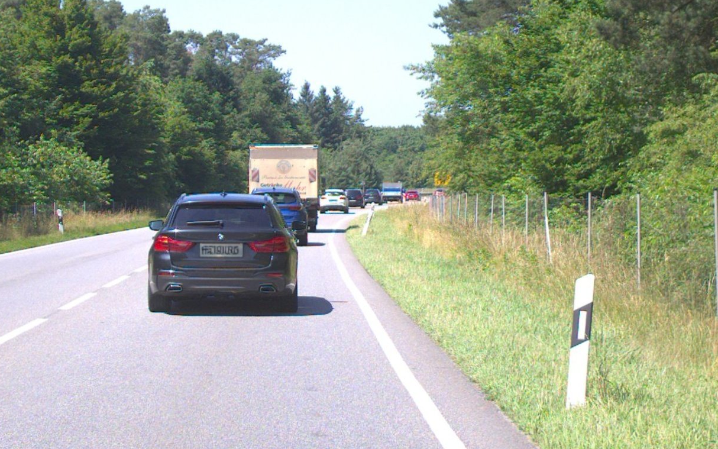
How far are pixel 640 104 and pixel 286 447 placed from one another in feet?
130

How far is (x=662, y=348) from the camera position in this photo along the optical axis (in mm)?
18561

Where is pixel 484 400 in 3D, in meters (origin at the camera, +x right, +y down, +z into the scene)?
(0.92, 1.28, 14.90)

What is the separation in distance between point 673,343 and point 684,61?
23248 mm

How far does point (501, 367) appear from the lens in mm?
16545

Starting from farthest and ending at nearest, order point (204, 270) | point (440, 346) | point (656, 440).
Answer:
1. point (204, 270)
2. point (440, 346)
3. point (656, 440)

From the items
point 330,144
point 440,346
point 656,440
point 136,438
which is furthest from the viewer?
point 330,144

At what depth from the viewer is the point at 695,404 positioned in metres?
13.9

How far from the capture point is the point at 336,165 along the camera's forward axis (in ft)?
242

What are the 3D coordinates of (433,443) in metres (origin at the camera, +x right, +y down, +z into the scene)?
(0.45, 1.32, 12.34)

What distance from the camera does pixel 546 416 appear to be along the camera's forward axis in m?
13.1

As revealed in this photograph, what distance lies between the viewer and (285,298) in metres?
23.9

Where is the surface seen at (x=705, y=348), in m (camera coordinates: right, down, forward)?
(3.06, 1.09, 18.02)

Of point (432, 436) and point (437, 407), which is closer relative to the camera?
point (432, 436)

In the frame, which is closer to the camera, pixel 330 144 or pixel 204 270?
pixel 204 270

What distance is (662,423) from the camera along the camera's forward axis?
482 inches

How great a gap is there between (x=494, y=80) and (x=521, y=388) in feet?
176

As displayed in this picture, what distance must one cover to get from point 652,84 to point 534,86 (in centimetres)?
1556

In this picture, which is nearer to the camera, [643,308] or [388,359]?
[388,359]

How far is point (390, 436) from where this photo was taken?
502 inches

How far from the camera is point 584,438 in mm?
11647

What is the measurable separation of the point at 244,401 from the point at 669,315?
23.5 feet

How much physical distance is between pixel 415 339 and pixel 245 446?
8.85 m
